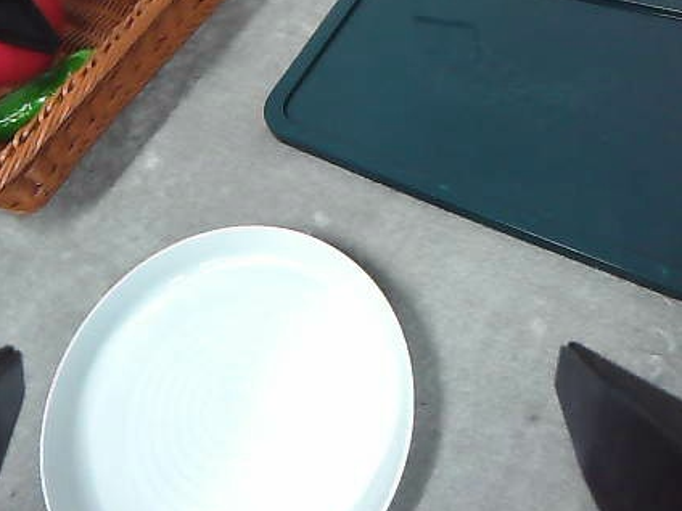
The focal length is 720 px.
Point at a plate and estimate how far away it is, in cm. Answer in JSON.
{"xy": [229, 429], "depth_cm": 34.7}
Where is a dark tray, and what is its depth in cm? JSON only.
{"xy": [603, 122], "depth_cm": 37.0}
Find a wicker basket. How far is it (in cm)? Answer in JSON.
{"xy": [135, 20], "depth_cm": 43.3}
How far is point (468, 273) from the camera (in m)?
0.355
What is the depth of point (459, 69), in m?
0.416
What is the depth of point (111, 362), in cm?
38.1
